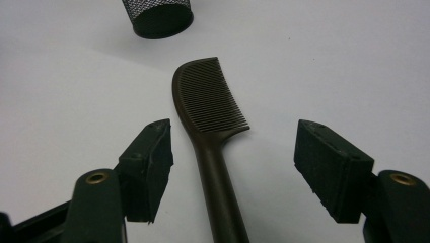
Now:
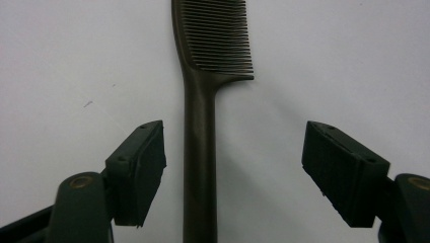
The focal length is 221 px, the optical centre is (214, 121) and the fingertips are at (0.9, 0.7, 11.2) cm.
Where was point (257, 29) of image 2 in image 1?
[242, 101]
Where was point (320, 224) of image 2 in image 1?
out of view
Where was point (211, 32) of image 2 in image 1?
[206, 106]
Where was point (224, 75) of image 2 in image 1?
[224, 131]
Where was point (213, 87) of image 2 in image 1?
[218, 142]
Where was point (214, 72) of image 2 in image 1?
[215, 131]
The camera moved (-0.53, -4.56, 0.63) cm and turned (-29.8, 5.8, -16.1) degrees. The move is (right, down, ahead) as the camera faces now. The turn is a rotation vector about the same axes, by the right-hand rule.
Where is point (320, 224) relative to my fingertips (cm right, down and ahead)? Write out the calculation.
In image 1: out of view, so can't triangulate
Estimated depth ≈ 14.2 cm
Right of the camera = (x - centre x) × depth / focal length = (320 - 214) × 14.2 / 221 = 6.8 cm
Down from the camera = (y - centre y) × depth / focal length = (224 - 121) × 14.2 / 221 = 6.6 cm
Offset = (right, down, depth) - fingertips = (6.8, 6.6, 14.2) - (0.9, 0.7, 11.2) = (5.9, 5.9, 3.0) cm
Would the fingertips close on that exact spot? no
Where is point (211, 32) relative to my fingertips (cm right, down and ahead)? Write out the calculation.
In image 1: (206, 106)
Lens distortion: small
With the camera's turn undone = (206, 106) rotated by (29.8, -5.8, 16.1) degrees = (203, -31)
Parallax in y = -31 - 32 = -63 px
Pixels from centre = -31 - 121 = -152 px
Depth = (focal length × move down - pixels from centre × move ahead) / parallax = (221 × (-4.56) - (-152) × 0.63) / (-63) = (-1007.76 - (-95.76)) / (-63) = -912 / (-63) = 14.5 cm
Right of the camera = (x - centre x) × depth / focal length = (211 - 214) × 14.5 / 221 = -0.2 cm
Down from the camera = (y - centre y) × depth / focal length = (32 - 121) × 14.5 / 221 = -5.8 cm
Offset = (right, down, depth) - fingertips = (-0.2, -5.8, 14.5) - (0.9, 0.7, 11.2) = (-1.1, -6.5, 3.3) cm
Would the fingertips close on that exact spot? no
